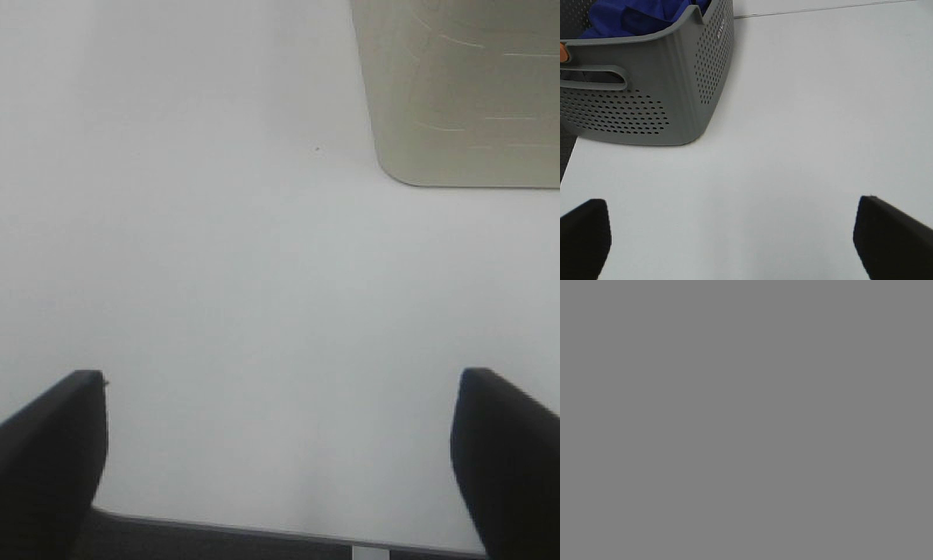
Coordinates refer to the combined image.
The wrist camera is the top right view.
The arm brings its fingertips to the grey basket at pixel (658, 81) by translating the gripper 81 millimeters to the left, 5 millimeters up and 259 millimeters forward.
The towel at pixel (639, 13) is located 449 millimeters from the end effector's fingertips.
